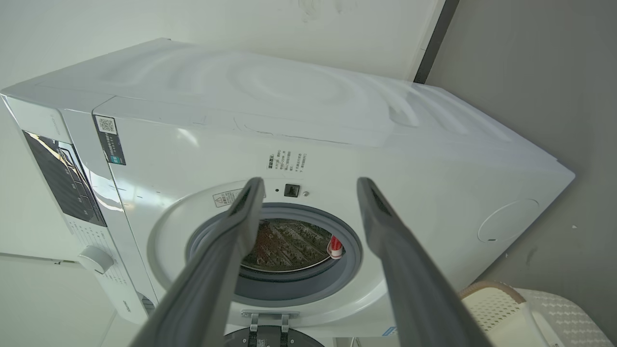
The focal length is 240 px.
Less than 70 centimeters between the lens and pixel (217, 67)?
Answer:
yes
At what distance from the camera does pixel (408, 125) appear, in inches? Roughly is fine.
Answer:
about 16 inches
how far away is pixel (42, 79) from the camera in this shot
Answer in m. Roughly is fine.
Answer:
about 0.29 meters
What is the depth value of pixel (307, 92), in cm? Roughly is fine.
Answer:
about 47 centimeters
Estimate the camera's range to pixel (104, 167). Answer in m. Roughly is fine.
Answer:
about 0.30 meters
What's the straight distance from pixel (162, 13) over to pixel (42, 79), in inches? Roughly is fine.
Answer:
about 22 inches
